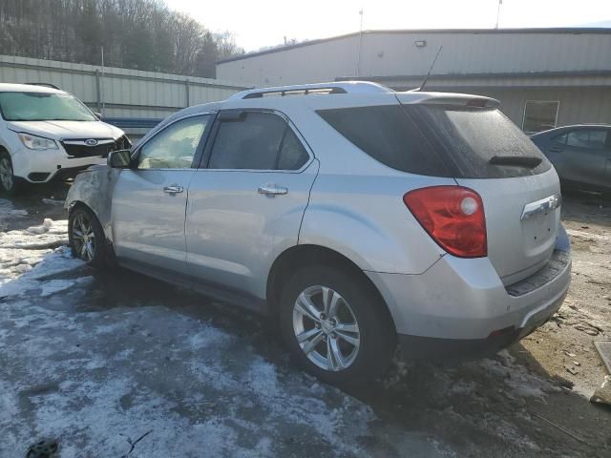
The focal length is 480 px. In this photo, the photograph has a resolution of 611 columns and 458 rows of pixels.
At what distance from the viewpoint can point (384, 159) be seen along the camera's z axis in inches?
106

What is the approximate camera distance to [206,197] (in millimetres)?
3527

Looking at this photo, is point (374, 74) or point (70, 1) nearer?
point (374, 74)

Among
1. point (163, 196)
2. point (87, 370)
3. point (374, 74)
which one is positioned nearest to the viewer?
point (87, 370)

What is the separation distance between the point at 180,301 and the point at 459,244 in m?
2.73

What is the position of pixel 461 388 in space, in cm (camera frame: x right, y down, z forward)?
(97, 99, 301)

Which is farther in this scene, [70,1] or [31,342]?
[70,1]

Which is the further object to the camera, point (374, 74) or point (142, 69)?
point (142, 69)

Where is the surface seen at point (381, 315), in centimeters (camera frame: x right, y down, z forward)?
(42, 48, 268)

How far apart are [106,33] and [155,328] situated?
58479mm

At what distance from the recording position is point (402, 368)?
318cm

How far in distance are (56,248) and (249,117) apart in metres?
3.62

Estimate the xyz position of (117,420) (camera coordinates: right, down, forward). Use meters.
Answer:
(-1.01, 1.03, 2.60)

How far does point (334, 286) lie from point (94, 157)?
7097 mm

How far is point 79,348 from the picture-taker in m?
3.38

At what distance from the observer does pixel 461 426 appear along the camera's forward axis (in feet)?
8.70

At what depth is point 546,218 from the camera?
117 inches

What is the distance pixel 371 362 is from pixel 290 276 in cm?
76

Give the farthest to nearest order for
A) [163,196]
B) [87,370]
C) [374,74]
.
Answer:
1. [374,74]
2. [163,196]
3. [87,370]

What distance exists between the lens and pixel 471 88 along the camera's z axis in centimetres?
1939

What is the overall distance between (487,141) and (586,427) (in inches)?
66.7

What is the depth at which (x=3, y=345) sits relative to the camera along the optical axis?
3.39 meters

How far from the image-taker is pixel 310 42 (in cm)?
2795
